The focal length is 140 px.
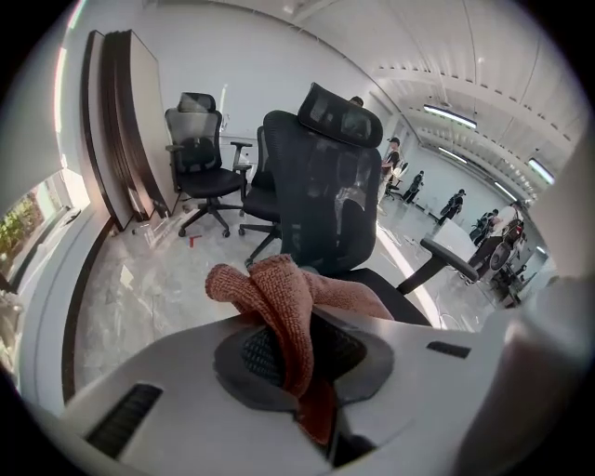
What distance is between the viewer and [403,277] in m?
1.290

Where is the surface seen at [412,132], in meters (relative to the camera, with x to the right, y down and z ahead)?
(3.899, -3.590, 3.329)

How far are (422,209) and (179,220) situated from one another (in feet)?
21.401

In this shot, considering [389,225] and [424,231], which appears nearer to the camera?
[389,225]

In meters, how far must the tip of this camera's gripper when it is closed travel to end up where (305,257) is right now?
0.367

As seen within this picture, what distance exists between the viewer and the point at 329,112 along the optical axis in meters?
0.376

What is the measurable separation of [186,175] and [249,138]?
34.99 inches

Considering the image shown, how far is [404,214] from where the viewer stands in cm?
315.2

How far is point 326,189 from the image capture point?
459 mm

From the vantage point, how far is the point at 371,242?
598 mm

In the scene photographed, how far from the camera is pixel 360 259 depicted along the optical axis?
0.608 metres

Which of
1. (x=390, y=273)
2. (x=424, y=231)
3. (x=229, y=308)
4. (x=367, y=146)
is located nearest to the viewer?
(x=367, y=146)

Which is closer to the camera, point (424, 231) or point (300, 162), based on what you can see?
point (300, 162)

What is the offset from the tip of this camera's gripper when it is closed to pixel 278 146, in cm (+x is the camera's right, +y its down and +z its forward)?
(-6.6, -32.1, 25.9)

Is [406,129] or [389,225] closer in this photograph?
[389,225]

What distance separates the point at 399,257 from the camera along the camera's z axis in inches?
61.27

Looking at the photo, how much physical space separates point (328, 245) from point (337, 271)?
0.133m

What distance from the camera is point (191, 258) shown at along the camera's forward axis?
88.8 centimetres

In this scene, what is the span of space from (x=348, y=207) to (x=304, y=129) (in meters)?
0.316

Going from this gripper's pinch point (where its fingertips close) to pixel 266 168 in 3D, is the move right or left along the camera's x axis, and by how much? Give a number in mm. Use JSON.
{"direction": "left", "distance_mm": 253}

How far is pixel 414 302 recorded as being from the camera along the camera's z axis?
1044 mm

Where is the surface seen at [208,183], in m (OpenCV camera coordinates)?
(-0.689, -0.413, 0.936)

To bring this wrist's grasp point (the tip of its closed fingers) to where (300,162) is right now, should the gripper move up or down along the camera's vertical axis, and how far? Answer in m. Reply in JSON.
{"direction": "up", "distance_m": 0.286}

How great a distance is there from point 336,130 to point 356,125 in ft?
0.326

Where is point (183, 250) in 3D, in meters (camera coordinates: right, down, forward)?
(-0.898, 0.106, 0.919)

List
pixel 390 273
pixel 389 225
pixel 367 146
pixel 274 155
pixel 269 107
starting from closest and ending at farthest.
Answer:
pixel 274 155 < pixel 367 146 < pixel 390 273 < pixel 269 107 < pixel 389 225

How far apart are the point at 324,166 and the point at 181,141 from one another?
1.261 metres
